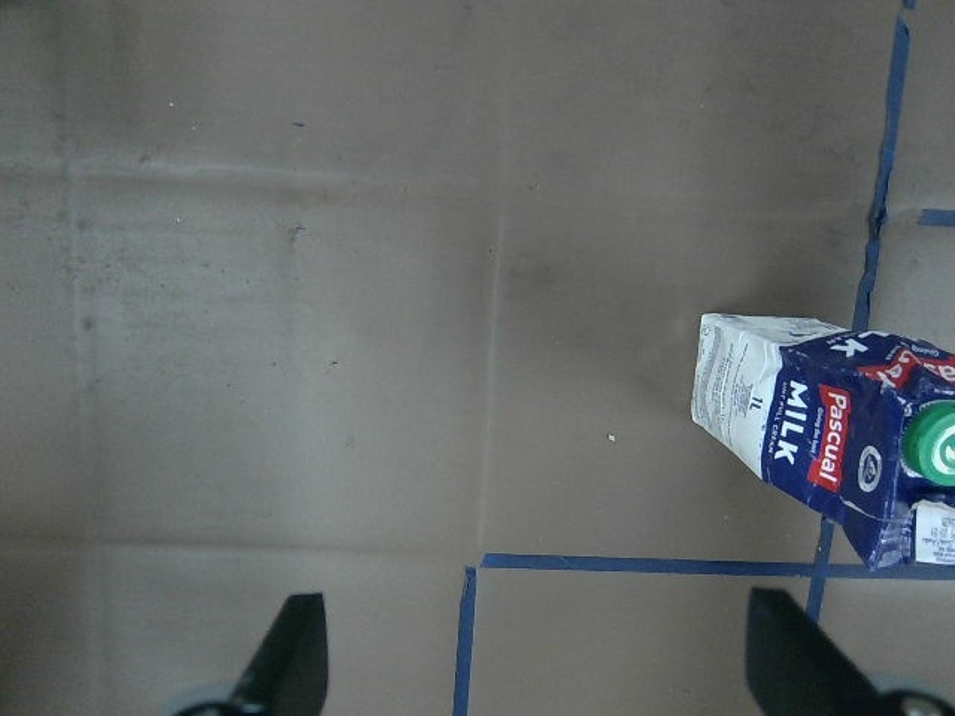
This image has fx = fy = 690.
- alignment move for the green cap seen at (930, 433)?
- That's 0.152 m right and 0.021 m up.
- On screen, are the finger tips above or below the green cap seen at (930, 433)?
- The finger tips appear below the green cap seen at (930, 433) in the photo.
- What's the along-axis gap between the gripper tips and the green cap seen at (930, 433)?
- About 0.097 m along the axis.
